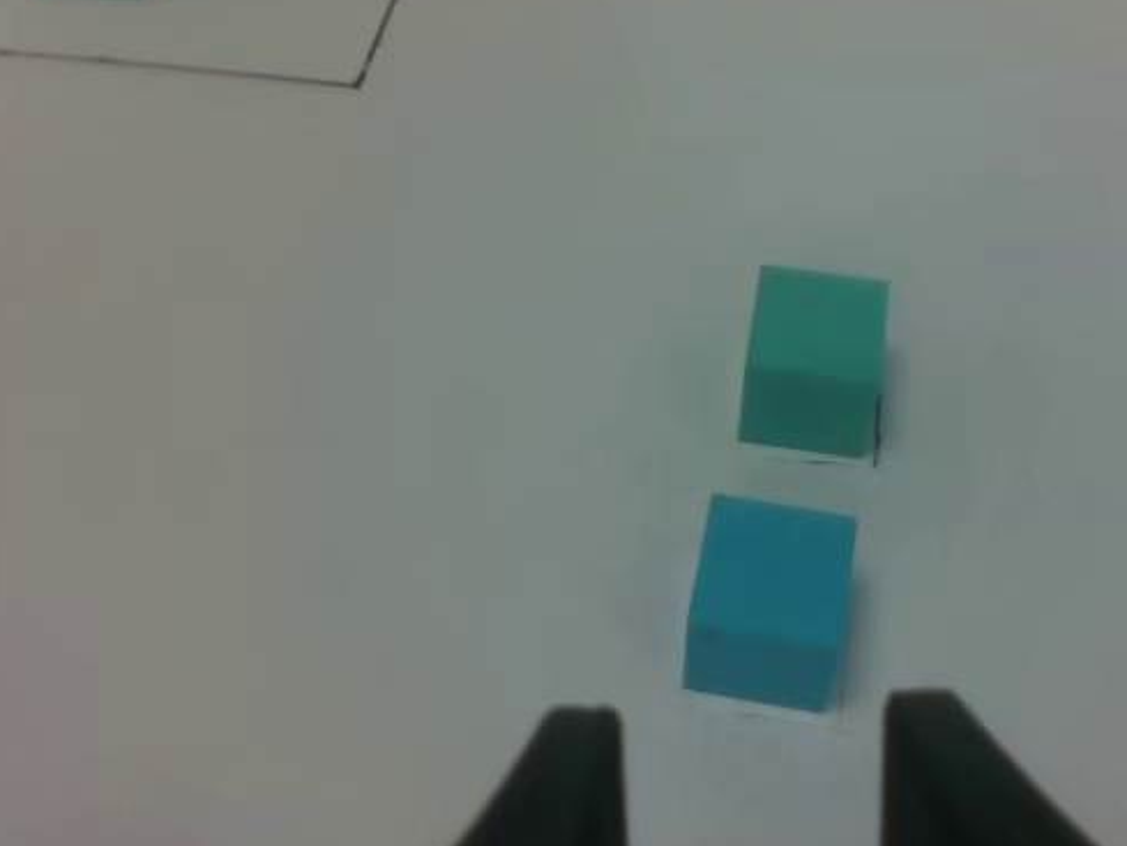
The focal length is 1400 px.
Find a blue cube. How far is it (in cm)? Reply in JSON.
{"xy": [768, 602], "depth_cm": 36.3}
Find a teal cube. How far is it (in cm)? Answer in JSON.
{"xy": [814, 358], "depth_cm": 41.4}
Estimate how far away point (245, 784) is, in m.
0.368
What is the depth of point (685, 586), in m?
0.411
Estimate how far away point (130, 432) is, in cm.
43.6
